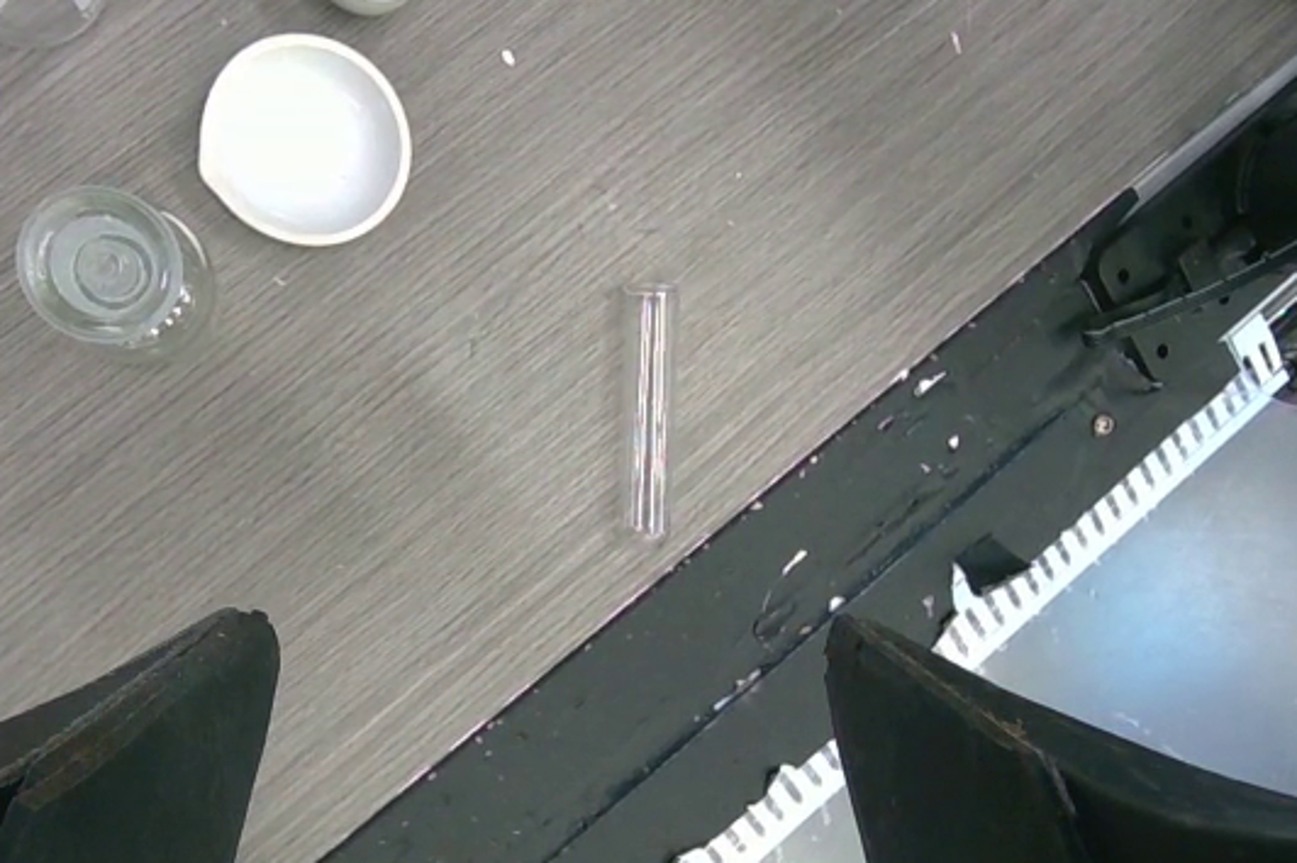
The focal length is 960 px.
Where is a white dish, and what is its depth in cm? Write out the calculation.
Position in the image: (305, 135)
Edges: (205, 106), (408, 174)
Size in pixels = √((408 - 205)² + (174 - 106)²) = 214 px
Actual size ≈ 6.5 cm
Distance from the camera = focal length × actual size / size in pixels = 960 × 6.5 / 214 = 29.2 cm
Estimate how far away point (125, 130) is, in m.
0.310
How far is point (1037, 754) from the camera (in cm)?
8.8
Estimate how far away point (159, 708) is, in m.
0.105
